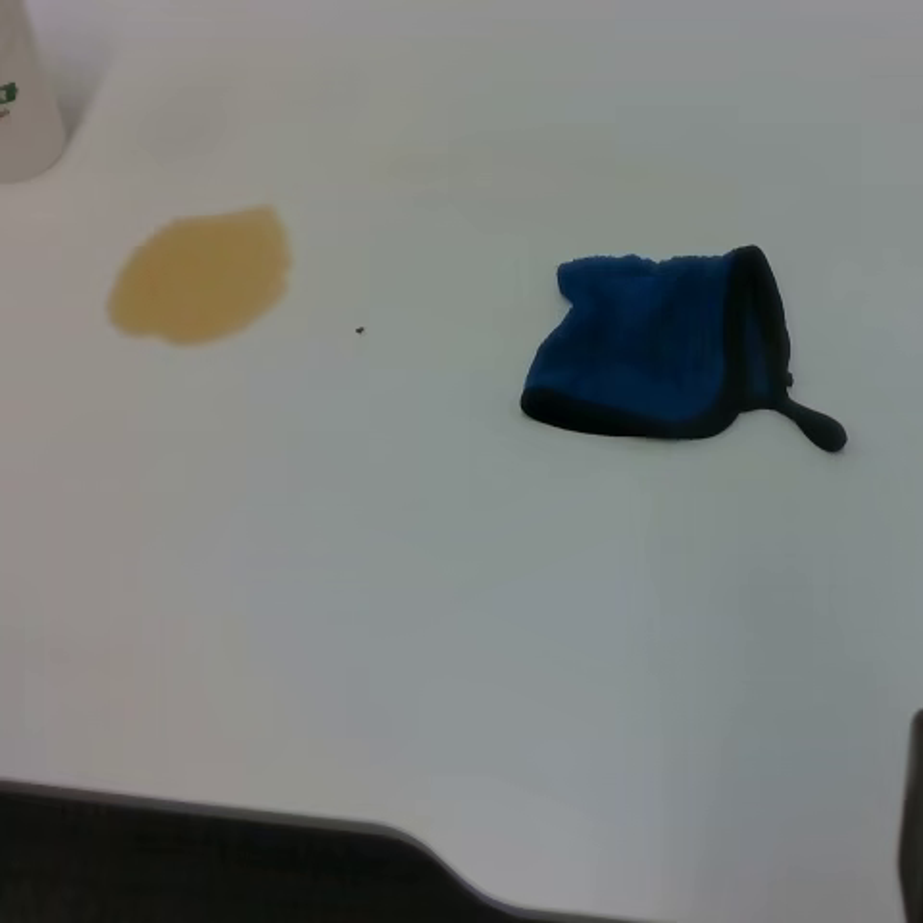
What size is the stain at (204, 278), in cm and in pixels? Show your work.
Real size ≈ 9.0 cm
Edges: (112, 293), (288, 266)
Apparent size = sqrt((288 - 112)^2 + (293 - 266)^2) = 178 px
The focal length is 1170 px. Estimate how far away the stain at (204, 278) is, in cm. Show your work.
Depth = focal length * real size / apparent size = 1170 * 9.0 / 178 = 59.2 cm
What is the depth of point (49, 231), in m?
0.63
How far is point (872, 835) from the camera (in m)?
0.46
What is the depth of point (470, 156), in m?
0.66
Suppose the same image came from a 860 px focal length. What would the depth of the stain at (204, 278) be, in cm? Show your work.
Depth = focal length * real size / apparent size = 860 * 9.0 / 178 = 43.5 cm
